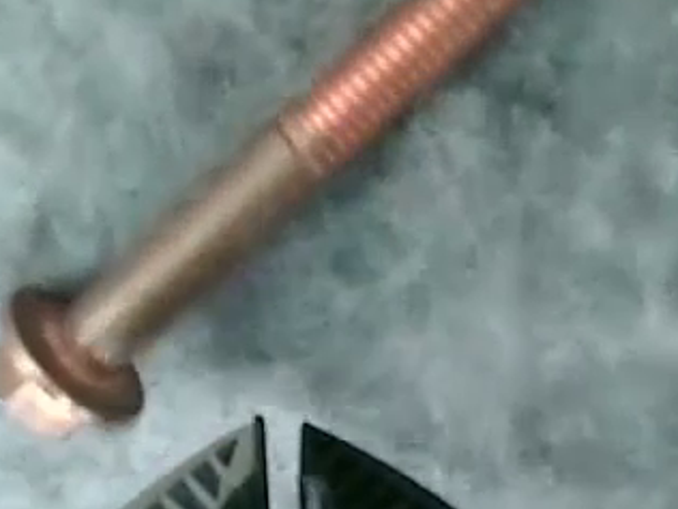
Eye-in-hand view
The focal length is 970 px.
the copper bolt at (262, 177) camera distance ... 11.2 centimetres
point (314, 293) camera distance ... 12.4 centimetres
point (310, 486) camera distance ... 11.6 centimetres
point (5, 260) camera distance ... 12.2 centimetres
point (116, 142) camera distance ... 11.5 centimetres
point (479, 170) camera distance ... 11.7 centimetres
